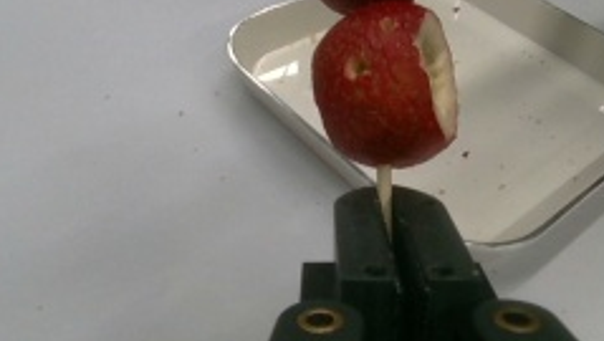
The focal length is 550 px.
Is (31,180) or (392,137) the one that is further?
(31,180)

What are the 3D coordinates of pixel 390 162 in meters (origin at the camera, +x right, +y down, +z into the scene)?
(0.014, -0.001, 0.089)

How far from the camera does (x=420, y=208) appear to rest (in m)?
0.092

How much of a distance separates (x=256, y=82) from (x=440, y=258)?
0.147m

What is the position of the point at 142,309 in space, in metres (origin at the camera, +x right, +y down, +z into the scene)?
(-0.048, 0.042, 0.165)

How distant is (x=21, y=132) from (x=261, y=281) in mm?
114

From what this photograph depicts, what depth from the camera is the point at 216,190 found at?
198mm

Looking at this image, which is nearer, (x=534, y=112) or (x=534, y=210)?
(x=534, y=210)

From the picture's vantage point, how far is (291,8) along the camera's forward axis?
0.252 meters

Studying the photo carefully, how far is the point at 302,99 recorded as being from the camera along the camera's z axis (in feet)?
0.753

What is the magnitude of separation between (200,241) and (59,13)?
0.510 ft

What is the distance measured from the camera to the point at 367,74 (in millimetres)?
80

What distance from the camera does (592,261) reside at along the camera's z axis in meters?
0.182

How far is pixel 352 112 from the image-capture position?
0.083 m

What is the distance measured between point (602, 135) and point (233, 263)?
0.528 ft

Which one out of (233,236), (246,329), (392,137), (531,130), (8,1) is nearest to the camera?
(392,137)

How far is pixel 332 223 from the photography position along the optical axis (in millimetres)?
189
